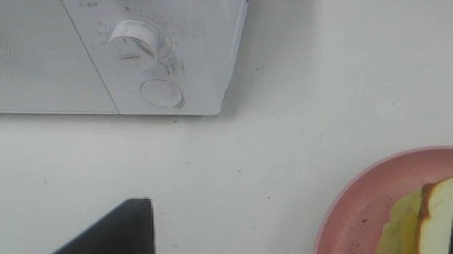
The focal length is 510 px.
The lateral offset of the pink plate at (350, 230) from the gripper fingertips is 40 mm to the right.
